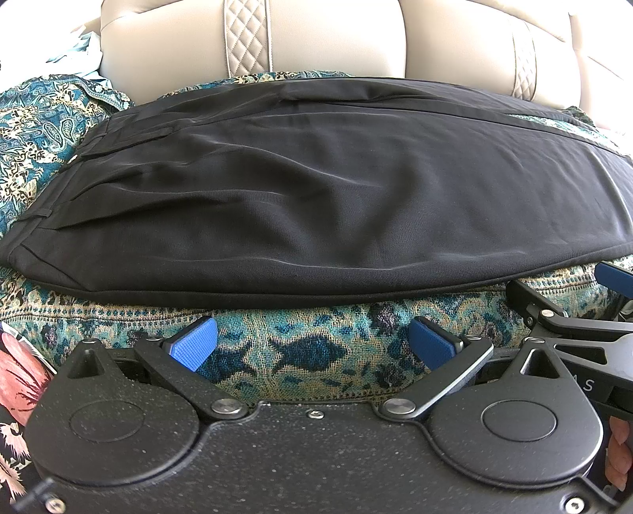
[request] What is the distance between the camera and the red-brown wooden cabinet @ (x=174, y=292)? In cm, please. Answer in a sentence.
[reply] I can't spot any red-brown wooden cabinet.
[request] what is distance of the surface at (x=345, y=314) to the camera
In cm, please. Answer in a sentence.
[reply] I'd say 15.1 cm.
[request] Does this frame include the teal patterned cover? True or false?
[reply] true
